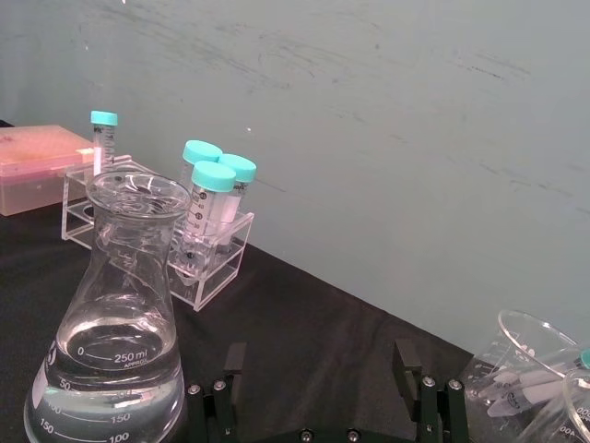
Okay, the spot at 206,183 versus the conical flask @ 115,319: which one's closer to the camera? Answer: The conical flask @ 115,319.
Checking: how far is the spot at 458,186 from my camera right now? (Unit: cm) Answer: Approximately 61.9 cm.
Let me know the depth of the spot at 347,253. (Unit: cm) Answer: Approximately 72.9 cm.
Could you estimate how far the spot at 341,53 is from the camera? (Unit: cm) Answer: Approximately 61.1 cm.
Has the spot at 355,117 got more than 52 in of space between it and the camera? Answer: No.
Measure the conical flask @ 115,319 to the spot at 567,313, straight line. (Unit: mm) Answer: Approximately 731 mm.
